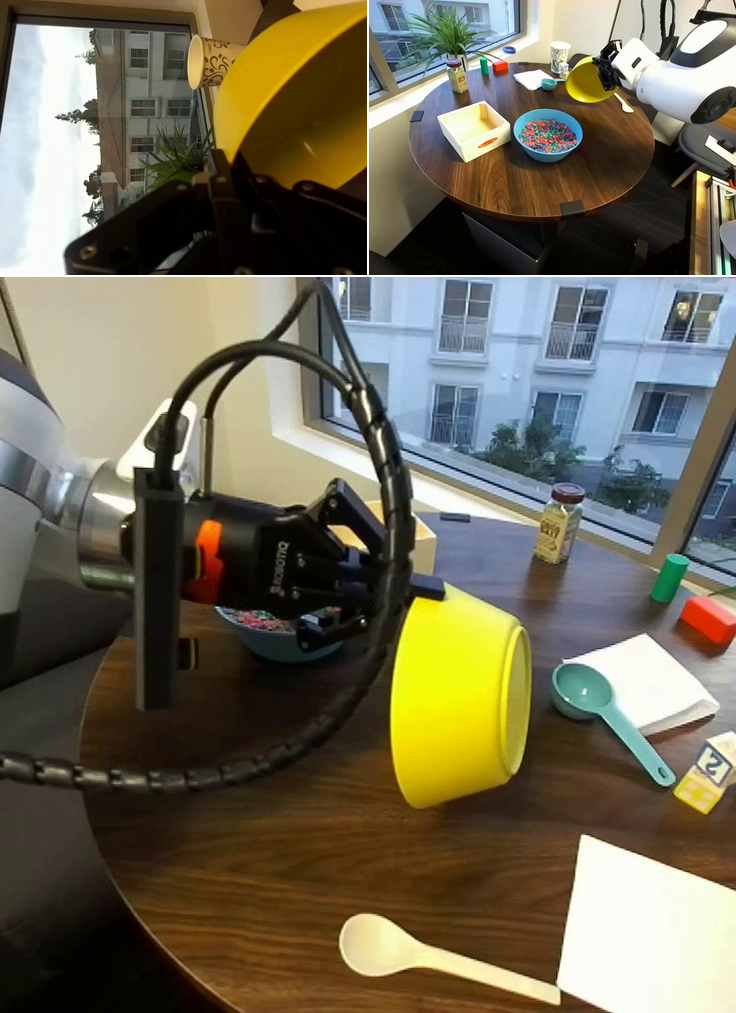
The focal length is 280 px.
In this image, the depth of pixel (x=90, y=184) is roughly 126 centimetres.
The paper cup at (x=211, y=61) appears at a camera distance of 43 centimetres.
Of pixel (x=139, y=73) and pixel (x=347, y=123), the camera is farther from pixel (x=139, y=73).
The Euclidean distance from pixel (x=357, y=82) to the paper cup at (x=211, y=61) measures 24 centimetres.
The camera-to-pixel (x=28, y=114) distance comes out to 126 centimetres.
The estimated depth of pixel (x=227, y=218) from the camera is 9 centimetres.
